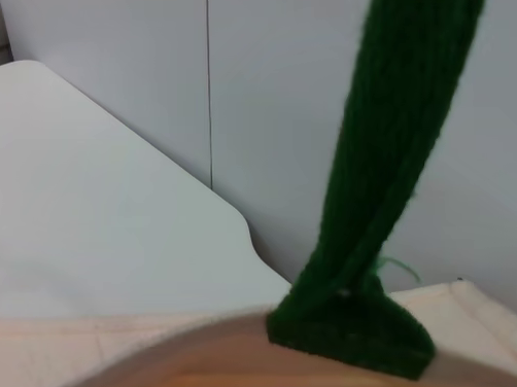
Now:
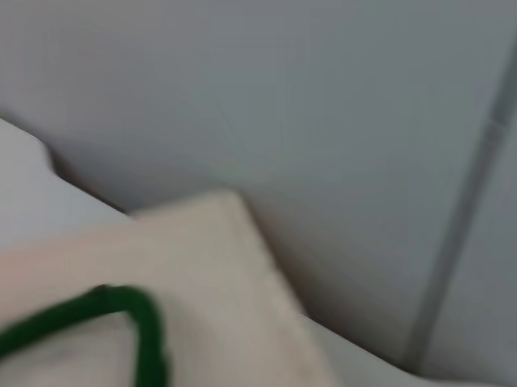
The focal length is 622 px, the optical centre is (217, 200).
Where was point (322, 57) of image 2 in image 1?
out of view
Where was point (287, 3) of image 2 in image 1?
out of view
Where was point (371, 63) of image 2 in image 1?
out of view
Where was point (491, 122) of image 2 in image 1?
out of view
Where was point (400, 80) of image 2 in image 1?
out of view
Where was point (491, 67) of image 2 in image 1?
out of view
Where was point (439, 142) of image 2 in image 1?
out of view
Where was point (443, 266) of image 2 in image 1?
out of view
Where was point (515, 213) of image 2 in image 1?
out of view
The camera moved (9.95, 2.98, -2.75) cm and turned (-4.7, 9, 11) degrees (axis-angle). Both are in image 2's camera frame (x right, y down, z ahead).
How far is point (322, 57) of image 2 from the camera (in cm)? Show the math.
Match in image 1: out of view, so can't triangulate
Depth ≈ 30.2 cm
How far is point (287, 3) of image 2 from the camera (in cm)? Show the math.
Match in image 1: out of view, so can't triangulate
Depth ≈ 29.7 cm
